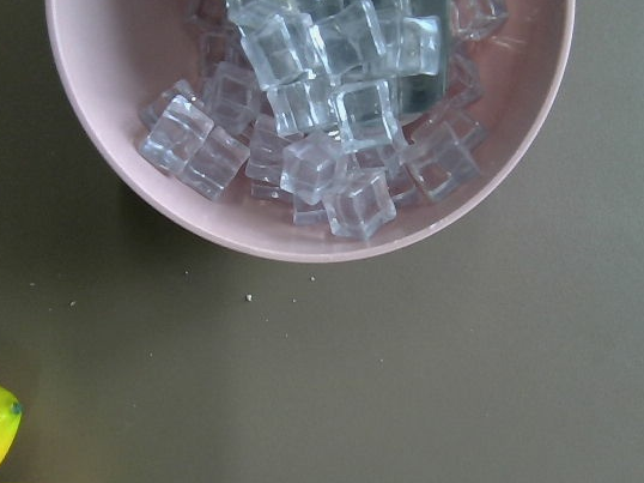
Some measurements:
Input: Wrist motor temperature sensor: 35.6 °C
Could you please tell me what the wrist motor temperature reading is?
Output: 35.6 °C
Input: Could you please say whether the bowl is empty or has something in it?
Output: The bowl has a number of clear cubes in it.
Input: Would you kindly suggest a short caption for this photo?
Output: Clear cubes in a pink bowl
Input: Depth to the spot at <456, 259>, please.
Output: ~12.5 inches.
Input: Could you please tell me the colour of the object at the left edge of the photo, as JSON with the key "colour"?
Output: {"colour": "yellow"}
Input: How far off is the pink bowl seen at <303, 240> from whoever took this picture?
Output: ~9.5 inches.
Input: What's the distance to the spot at <517, 264> from the camera position?
Output: ~12.5 inches.
